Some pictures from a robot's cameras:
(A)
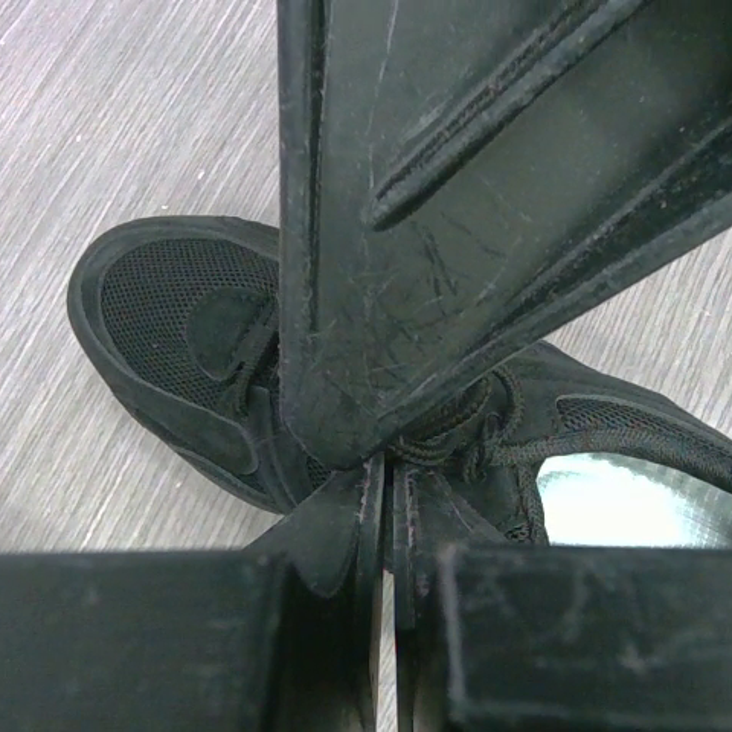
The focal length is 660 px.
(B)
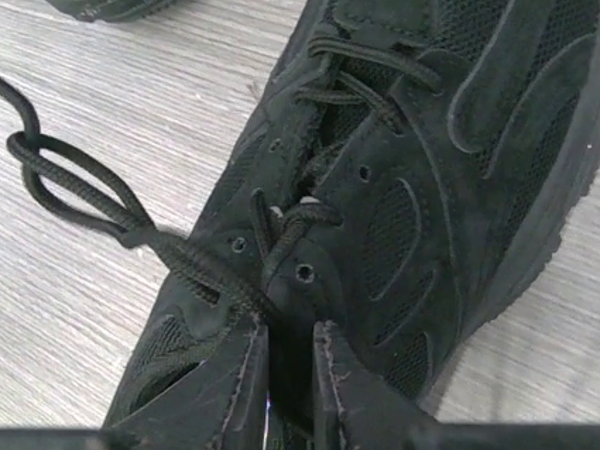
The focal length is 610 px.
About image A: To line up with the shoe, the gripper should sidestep left.
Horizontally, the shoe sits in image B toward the right.
